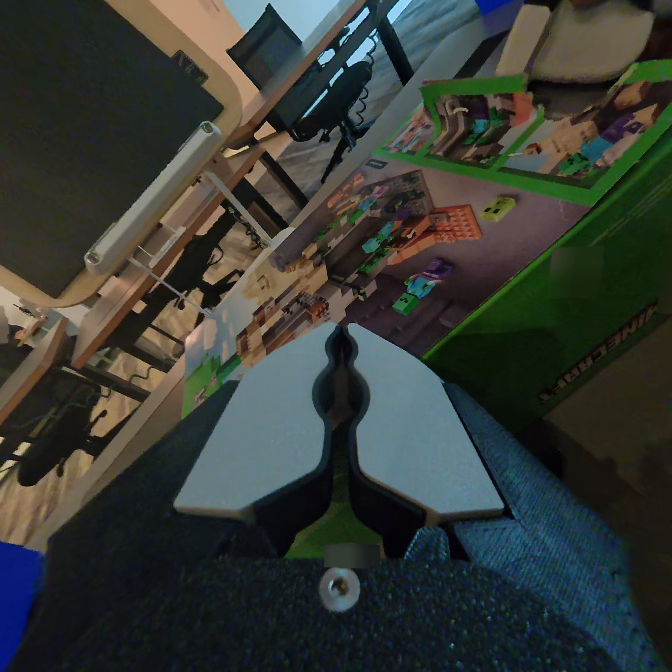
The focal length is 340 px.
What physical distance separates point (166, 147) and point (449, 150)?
345mm

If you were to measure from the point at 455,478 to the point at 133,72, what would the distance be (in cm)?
51.8

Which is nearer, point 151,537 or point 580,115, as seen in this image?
point 151,537

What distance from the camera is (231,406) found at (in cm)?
8.7

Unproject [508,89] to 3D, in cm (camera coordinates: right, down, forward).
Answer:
(8.0, -11.2, 16.1)

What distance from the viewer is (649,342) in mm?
158

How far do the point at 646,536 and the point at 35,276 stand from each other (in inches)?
20.14

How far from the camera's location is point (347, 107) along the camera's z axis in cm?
226.4

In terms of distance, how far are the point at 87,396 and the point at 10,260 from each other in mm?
1903

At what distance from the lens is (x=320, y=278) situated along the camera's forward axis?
20.5cm

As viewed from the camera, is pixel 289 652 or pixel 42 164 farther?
pixel 42 164

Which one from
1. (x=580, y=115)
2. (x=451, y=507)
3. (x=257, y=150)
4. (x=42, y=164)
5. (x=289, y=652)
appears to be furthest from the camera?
(x=257, y=150)

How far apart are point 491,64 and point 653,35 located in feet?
1.098

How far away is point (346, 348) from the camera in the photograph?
120mm

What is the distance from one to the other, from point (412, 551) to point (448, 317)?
0.090 metres

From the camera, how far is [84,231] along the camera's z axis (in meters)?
0.380

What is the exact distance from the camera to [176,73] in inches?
16.15

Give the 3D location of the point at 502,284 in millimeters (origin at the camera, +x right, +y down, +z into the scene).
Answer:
(60, -18, 122)

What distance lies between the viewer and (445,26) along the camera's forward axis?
3255mm

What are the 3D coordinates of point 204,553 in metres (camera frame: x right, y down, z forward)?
(-0.022, 0.036, 0.056)

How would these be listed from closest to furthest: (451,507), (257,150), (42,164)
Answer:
(451,507) → (42,164) → (257,150)

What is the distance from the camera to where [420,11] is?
13.697 feet

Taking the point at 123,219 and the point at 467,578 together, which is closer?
the point at 467,578
